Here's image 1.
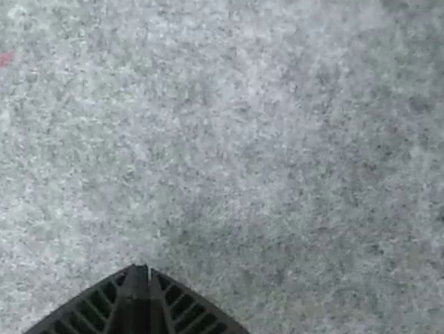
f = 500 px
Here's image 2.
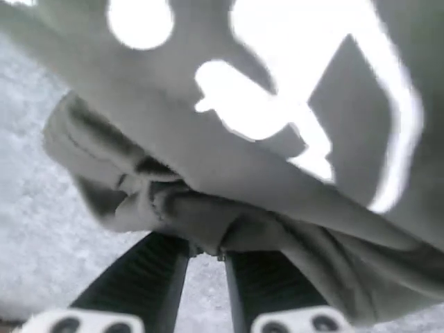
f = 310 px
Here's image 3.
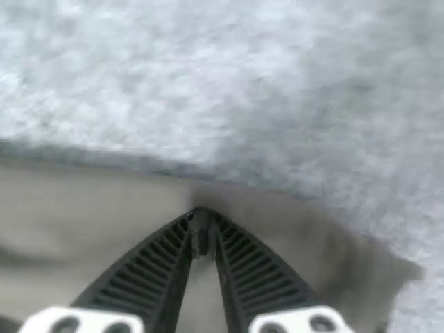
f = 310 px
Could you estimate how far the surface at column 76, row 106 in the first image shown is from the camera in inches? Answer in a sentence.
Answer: It's 5.5 inches away.
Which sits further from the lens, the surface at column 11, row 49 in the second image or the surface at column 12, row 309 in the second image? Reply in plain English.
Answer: The surface at column 12, row 309 in the second image, by depth.
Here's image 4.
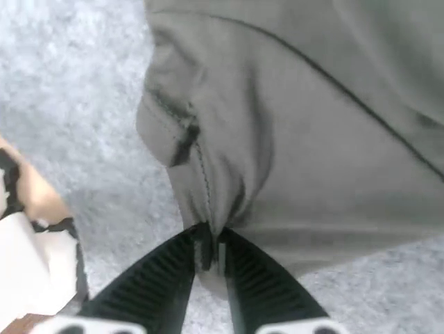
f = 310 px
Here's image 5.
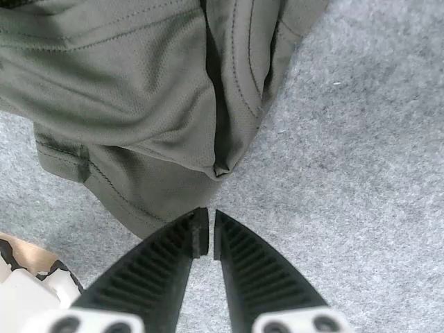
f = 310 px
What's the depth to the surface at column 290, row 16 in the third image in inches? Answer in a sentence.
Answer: It's about 4.1 inches away.
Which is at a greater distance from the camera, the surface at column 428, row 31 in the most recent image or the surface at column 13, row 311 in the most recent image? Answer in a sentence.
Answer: That's the surface at column 13, row 311 in the most recent image.
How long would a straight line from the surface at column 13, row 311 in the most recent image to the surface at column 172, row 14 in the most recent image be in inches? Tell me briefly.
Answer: 8.9 inches
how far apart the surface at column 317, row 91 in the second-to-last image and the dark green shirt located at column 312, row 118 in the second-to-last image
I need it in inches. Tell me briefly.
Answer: About 0.3 inches.
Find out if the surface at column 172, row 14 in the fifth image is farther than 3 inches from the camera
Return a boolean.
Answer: True
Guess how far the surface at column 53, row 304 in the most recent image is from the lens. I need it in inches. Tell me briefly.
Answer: Estimated at 8.9 inches.
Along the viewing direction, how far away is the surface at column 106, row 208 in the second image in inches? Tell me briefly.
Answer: 4.6 inches, roughly.
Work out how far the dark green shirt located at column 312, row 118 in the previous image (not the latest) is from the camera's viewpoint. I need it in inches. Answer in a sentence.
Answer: Its depth is about 4.2 inches.
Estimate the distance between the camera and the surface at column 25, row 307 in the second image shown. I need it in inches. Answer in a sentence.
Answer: I'd estimate 8.1 inches.
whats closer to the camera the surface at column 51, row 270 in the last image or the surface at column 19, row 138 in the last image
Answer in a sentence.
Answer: The surface at column 19, row 138 in the last image is closer.
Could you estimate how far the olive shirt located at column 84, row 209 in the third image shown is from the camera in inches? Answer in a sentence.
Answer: The depth is 4.8 inches.
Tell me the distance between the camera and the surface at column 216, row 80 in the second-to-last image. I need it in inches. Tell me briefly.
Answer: About 4.2 inches.
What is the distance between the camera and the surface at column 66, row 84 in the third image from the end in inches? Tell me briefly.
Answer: Close to 4.3 inches.
